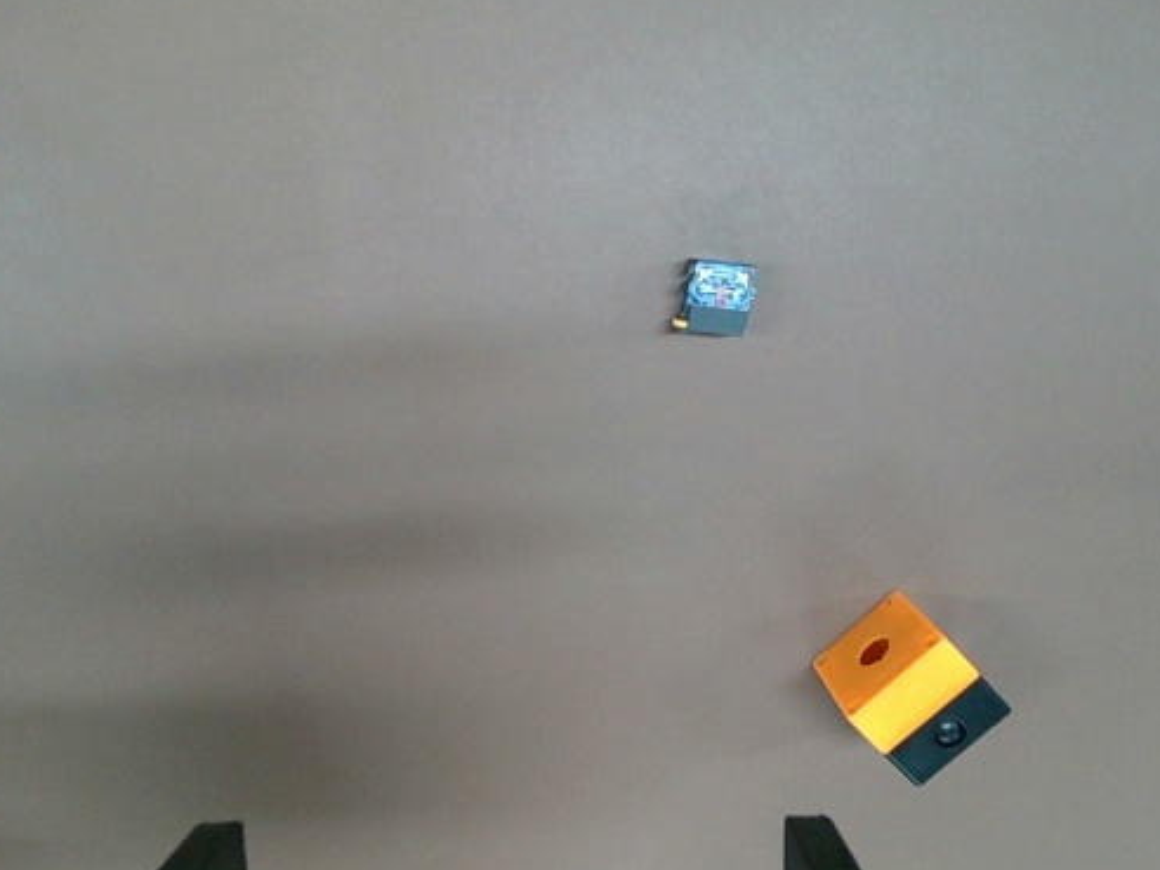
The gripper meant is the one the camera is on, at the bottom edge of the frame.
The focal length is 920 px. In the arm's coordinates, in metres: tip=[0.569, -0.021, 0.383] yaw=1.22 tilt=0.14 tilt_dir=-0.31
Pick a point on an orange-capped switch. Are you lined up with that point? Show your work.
Orange-capped switch: at (897, 677)
Going straight down, the gripper lands at: (546, 438)
Gap right in the image ~ 0.195 m
Gap up in the image ~ -0.127 m
Image right, in the arm's axes = (cos(yaw), sin(yaw)) = (cos(1.22), sin(1.22)) = (0.344, 0.939)
Image up, in the arm's axes = (-sin(yaw), cos(yaw)) = (-0.939, 0.344)
Move = gap right * image right + gap up * image up = 0.195 * (0.344, 0.939) + (-0.127) * (-0.939, 0.344) = (0.186, 0.139) m
New position = tip + move = (0.569, -0.021) + (0.186, 0.139) = (0.755, 0.118) m
Distance to move = sqrt(0.186**2 + 0.139**2) = 0.232 m
Lined up (within 0.02 m)? 0.232 >= 0.02, so no
